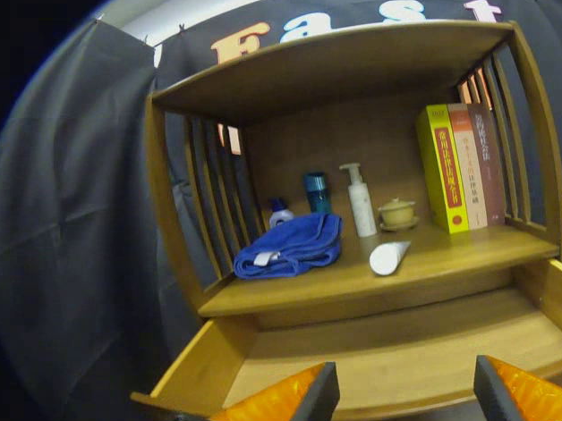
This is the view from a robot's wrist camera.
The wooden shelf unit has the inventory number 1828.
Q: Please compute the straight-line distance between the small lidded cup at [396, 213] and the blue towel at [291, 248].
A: 24.8cm
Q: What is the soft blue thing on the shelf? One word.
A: Towel
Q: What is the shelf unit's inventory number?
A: The shelf unit's inventory number is 1828.
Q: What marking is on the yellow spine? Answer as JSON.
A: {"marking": "Chinese characters"}
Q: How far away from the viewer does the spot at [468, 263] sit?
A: 31.1cm
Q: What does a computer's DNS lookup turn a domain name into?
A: An IP address
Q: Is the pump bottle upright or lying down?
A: Standing upright
